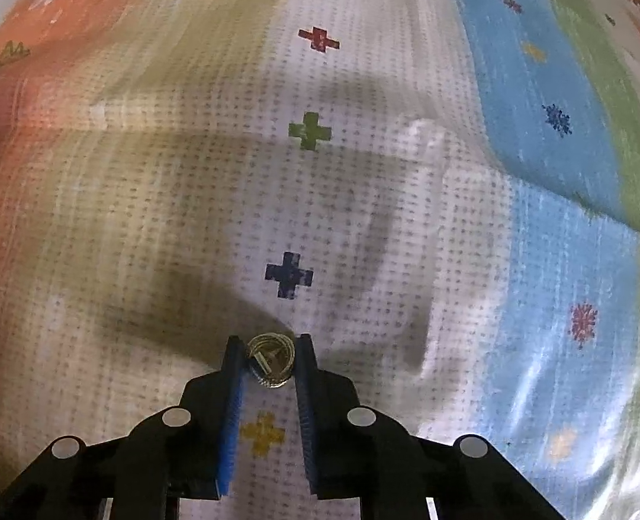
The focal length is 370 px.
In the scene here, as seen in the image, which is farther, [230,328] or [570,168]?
[570,168]

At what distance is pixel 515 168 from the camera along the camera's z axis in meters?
0.151

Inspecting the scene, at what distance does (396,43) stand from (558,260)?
0.130 meters

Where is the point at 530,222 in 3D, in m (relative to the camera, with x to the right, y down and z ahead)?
(0.093, -0.016, 0.140)

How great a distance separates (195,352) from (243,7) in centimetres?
16.8

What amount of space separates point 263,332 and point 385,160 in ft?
0.261

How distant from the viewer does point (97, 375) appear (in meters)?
0.110

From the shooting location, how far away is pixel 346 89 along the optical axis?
144mm

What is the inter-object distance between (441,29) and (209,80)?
0.135 m

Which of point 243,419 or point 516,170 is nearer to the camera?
point 243,419

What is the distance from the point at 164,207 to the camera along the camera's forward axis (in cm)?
12.6

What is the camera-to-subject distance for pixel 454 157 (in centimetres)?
14.0

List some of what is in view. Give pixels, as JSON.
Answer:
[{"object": "ring", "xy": [270, 360]}]

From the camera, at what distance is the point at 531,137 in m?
0.160

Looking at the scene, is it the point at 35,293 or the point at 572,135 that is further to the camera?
the point at 572,135

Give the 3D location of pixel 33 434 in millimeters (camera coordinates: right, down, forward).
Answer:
(-111, 71, 99)

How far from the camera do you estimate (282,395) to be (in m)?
0.117

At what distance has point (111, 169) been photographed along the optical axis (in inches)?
5.00
